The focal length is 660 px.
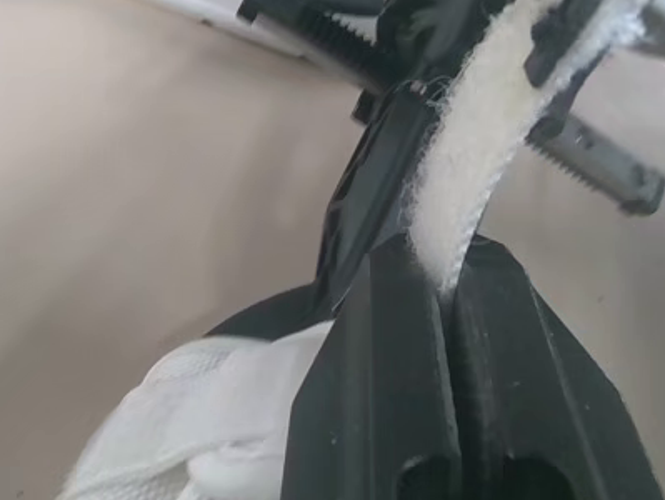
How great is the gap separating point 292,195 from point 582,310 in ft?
0.361

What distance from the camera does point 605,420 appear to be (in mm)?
61

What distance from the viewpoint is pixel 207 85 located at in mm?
267

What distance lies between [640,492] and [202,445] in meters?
0.067

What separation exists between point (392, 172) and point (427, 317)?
3.21 inches

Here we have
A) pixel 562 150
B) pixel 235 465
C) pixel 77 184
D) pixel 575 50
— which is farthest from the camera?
pixel 77 184

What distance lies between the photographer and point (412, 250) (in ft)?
0.253

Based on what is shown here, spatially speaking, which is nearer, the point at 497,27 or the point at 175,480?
the point at 497,27

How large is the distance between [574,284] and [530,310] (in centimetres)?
17.9

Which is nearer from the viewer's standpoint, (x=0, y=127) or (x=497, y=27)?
(x=497, y=27)

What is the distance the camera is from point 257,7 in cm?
16.7

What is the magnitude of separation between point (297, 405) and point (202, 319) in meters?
0.128

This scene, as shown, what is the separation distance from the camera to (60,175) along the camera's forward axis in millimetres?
216

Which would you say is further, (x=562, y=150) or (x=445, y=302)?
(x=562, y=150)

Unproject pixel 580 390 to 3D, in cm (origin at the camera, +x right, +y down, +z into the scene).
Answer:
(2.4, 1.4, 6.3)

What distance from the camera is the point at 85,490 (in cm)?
10.7

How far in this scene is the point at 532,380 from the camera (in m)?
0.062

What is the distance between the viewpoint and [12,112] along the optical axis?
0.760 feet

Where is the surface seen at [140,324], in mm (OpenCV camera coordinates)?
(-52, 20, 184)

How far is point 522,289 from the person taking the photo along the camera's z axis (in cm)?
7.1

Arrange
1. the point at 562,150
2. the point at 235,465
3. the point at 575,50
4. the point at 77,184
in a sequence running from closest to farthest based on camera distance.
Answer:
1. the point at 575,50
2. the point at 235,465
3. the point at 562,150
4. the point at 77,184

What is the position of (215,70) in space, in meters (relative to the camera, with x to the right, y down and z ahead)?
(-0.048, -0.075, 0.274)

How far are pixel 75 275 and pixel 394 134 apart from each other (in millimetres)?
102
